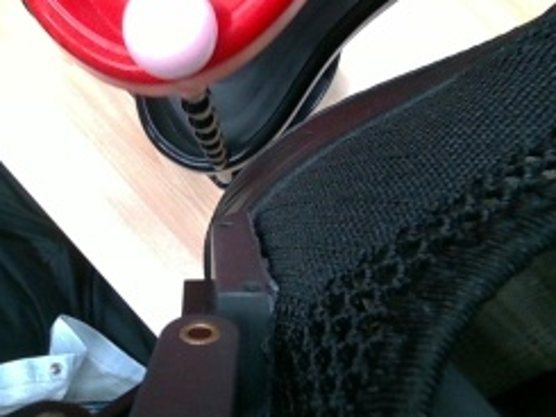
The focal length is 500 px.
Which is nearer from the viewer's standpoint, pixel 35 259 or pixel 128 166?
pixel 128 166

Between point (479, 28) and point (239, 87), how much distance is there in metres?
0.276

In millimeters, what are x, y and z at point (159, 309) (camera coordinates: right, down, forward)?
(-119, 101, 483)

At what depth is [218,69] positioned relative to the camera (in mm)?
174

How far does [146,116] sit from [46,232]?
0.258 metres

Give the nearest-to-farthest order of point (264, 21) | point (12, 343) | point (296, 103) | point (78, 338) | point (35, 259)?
point (264, 21)
point (296, 103)
point (12, 343)
point (78, 338)
point (35, 259)

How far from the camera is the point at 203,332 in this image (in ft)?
0.241

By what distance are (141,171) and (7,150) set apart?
14.7 cm

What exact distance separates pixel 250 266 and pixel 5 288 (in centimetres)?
50.4

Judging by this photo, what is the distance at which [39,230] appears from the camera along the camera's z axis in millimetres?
558

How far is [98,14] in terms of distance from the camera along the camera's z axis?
18.7cm

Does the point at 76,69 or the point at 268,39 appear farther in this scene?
the point at 76,69

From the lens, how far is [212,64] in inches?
6.70

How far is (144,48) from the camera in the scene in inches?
5.86

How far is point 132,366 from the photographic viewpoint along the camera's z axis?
53.0cm

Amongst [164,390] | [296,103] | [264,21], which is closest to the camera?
[164,390]

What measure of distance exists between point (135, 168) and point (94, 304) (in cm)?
17.5

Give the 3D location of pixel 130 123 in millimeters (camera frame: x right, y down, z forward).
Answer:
(-153, -88, 497)

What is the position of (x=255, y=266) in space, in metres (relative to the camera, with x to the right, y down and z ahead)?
(-0.004, 0.010, 0.088)

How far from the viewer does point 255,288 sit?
3.22 inches

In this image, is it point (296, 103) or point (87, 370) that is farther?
point (87, 370)

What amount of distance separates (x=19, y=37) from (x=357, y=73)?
0.359 metres

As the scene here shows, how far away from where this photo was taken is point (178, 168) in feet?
1.625
